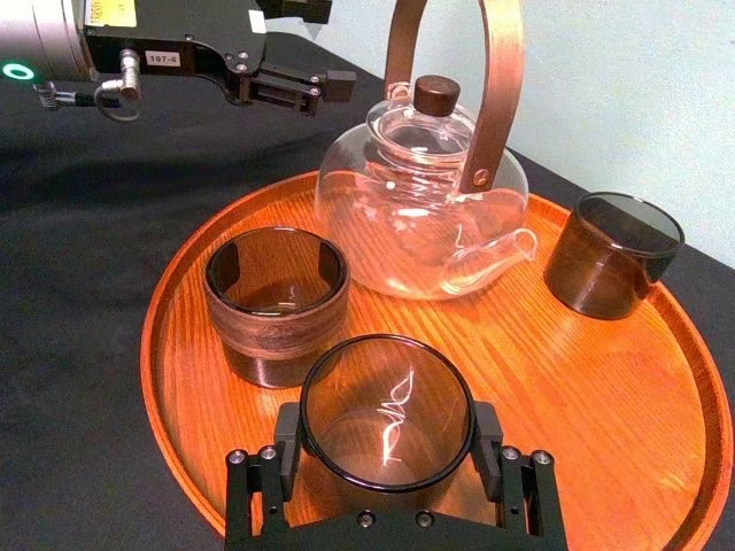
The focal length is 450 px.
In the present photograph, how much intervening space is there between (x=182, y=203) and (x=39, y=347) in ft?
0.512

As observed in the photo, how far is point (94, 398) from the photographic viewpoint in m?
0.232

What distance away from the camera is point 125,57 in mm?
249

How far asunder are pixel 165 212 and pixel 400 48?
21.5cm

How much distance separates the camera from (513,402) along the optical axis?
0.809 feet

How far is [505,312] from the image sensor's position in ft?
0.976

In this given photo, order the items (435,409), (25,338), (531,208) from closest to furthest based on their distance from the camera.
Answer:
(435,409)
(25,338)
(531,208)

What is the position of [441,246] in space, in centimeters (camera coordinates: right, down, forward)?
(4.1, -2.1, 25.8)

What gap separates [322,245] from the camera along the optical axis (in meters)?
0.244

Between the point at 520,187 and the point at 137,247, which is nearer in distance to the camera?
the point at 520,187

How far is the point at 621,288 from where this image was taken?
281 mm

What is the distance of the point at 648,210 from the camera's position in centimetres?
29.4

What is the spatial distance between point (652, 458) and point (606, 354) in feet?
0.221

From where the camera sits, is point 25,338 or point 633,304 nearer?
point 25,338

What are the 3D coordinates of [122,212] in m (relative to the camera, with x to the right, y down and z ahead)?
(-0.194, -0.055, 0.351)

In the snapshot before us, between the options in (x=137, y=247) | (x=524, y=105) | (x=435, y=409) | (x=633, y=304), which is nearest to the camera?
(x=435, y=409)

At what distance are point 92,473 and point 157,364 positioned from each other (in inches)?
2.37

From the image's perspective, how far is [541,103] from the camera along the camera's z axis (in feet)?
1.484

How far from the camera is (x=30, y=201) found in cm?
35.2

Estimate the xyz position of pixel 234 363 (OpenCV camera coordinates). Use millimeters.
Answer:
(-70, 42, 233)

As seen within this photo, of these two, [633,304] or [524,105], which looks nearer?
[633,304]

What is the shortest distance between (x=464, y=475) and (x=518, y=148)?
393 mm

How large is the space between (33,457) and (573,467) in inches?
10.08
